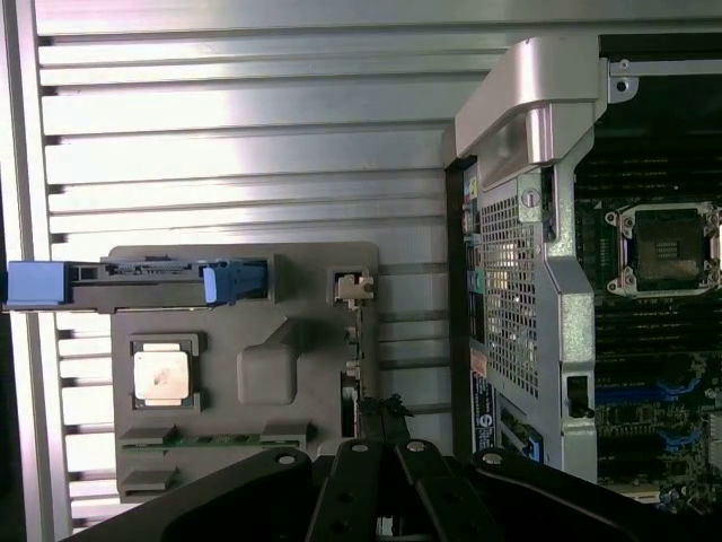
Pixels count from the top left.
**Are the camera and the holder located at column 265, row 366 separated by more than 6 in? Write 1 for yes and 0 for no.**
1

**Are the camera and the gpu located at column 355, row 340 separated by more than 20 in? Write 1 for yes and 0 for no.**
0

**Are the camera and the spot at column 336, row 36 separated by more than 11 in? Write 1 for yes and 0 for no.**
1

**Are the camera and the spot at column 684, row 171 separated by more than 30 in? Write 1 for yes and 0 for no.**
0

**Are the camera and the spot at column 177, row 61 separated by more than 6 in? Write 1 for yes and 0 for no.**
1

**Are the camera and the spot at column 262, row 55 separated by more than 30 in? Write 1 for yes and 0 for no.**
0

